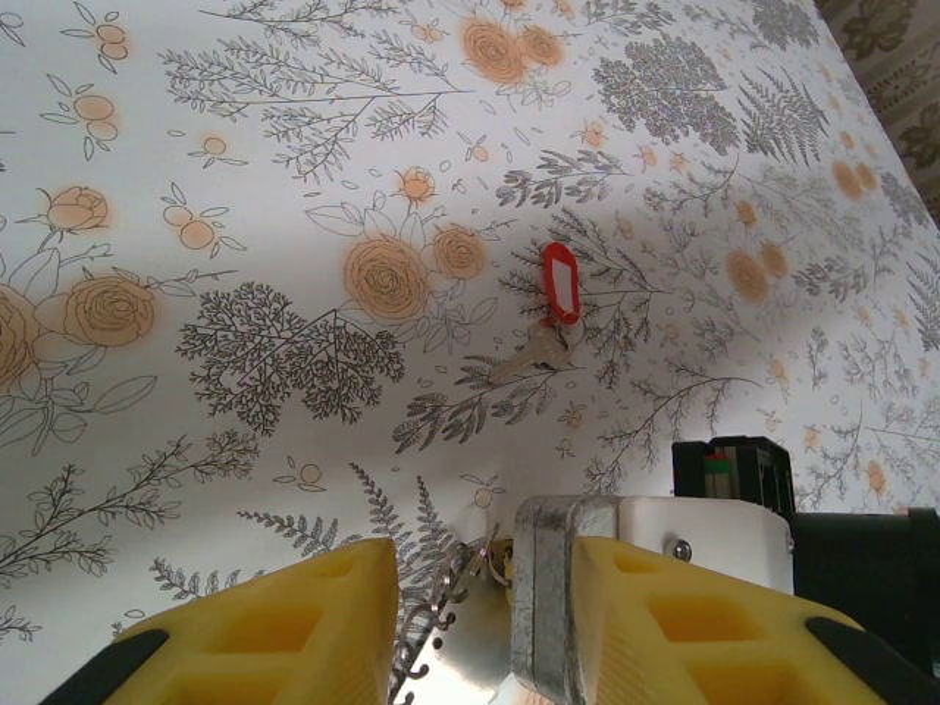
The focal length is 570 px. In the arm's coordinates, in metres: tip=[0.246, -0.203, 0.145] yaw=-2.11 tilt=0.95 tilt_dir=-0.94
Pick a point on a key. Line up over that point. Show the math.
Key: pixel (547, 345)
Where the gripper would land: (306, 578)
Gap right in the picture ≈ 0.106 m
Gap up in the picture ≈ 0.109 m
Picture right, in the arm's axes = (cos(yaw), sin(yaw)) = (cos(-2.11), sin(-2.11)) = (-0.513, -0.858)
Picture up, in the arm's axes = (-sin(yaw), cos(yaw)) = (0.858, -0.513)
Move = gap right × picture right + gap up × picture up = 0.106 × (-0.513, -0.858) + 0.109 × (0.858, -0.513) = (0.039, -0.147) m
Target = tip + move = (0.246, -0.203) + (0.039, -0.147) = (0.285, -0.350) m
Distance to move = √(0.039² + (-0.147)²) = 0.152 m
Lined up to begin with (within 0.02 m)? 0.152 ≥ 0.02, so no
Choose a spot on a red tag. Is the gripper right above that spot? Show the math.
Red tag: pixel (560, 265)
Where the gripper would land: (306, 578)
Gap right in the picture ≈ 0.115 m
Gap up in the picture ≈ 0.155 m
Picture right, in the arm's axes = (cos(yaw), sin(yaw)) = (cos(-2.11), sin(-2.11)) = (-0.513, -0.858)
Picture up, in the arm's axes = (-sin(yaw), cos(yaw)) = (0.858, -0.513)
Move = gap right × picture right + gap up × picture up = 0.115 × (-0.513, -0.858) + 0.155 × (0.858, -0.513) = (0.074, -0.178) m
Target = tip + move = (0.246, -0.203) + (0.074, -0.178) = (0.320, -0.381) m
Distance to move = √(0.074² + (-0.178)²) = 0.193 m
Lined up (within 0.02 m)? 0.193 ≥ 0.02, so no
